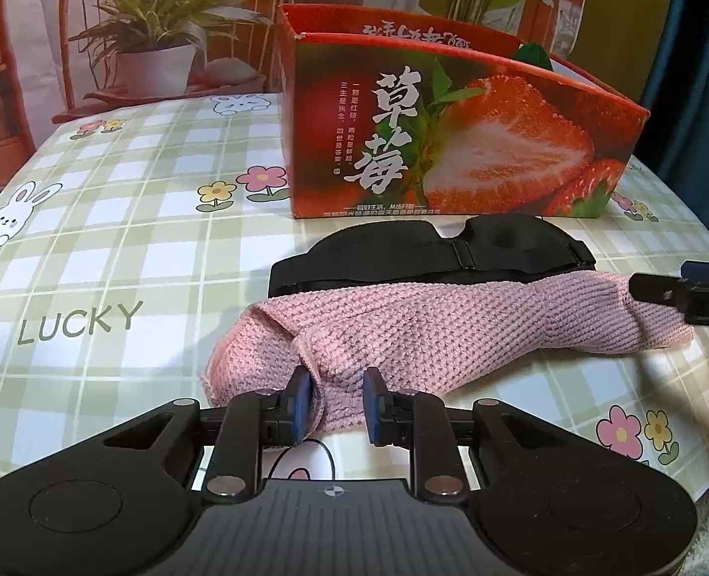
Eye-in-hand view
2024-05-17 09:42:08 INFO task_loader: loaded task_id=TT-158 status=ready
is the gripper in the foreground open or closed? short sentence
It's open, with a gap between the jaws.

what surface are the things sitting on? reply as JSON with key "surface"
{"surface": "table with a green and white checked cover"}

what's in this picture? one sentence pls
A gripper is at a pink textured cloth on a checked, flower-and-bunny patterned surface, with a black padded item and a red strawberry box behind it.

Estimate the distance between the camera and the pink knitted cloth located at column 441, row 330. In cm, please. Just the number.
15.6

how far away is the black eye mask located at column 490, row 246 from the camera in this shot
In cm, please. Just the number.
22.2

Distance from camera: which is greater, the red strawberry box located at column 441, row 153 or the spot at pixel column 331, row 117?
red strawberry box located at column 441, row 153

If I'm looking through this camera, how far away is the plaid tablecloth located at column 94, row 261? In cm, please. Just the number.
20.2

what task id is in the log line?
TT-158

